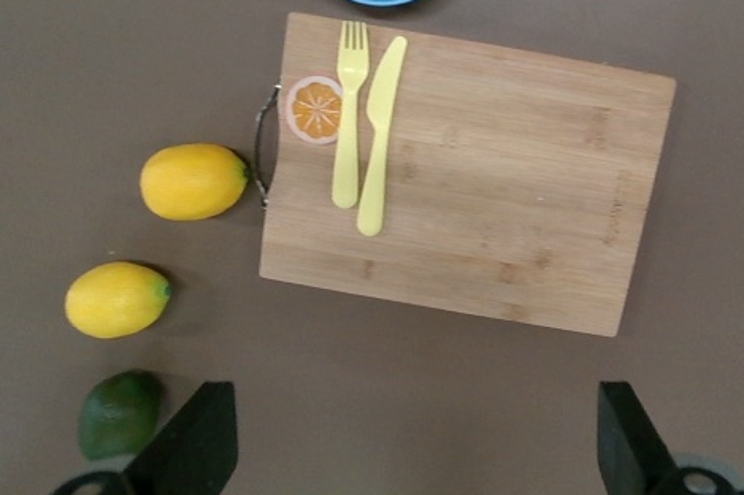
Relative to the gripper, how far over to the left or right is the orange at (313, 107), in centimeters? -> Left by 11.2 centimeters.
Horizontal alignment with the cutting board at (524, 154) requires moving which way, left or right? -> Right.
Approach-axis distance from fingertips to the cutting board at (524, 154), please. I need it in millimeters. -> Approximately 368 millimeters.
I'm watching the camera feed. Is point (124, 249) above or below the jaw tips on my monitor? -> Above.
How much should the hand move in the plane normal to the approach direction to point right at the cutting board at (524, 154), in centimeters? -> Right by 6.7 centimeters; up by 3.7 centimeters.
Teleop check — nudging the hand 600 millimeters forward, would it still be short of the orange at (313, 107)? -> Nope.
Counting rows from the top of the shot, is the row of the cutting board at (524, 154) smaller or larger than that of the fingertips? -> Smaller.
